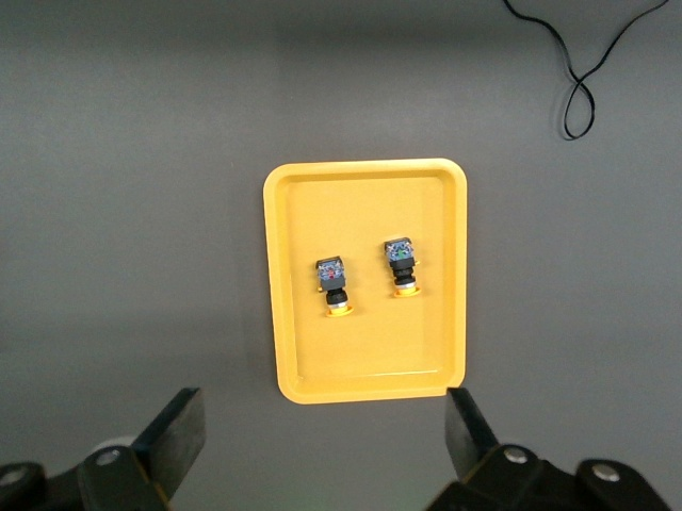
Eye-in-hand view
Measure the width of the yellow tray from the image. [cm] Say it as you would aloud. Twenty-six centimetres.
